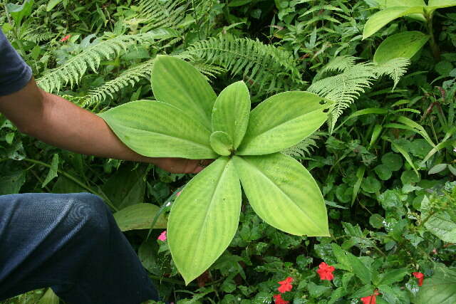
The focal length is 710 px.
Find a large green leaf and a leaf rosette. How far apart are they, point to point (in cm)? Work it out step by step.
Large green leaf: pixel (204, 218), depth ≈ 139.2 cm
Leaf rosette: pixel (231, 154), depth ≈ 148.6 cm
Gap in the image plane ≈ 13.8 cm
Depth gap = 148.6 − 139.2 = 9.4 cm
Total distance = √(gap in the image plane² + depth gap²) = √(13.8² + 9.4²) = 16.7 cm
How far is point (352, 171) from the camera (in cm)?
174.3
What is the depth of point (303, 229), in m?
1.355
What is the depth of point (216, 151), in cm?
147.5
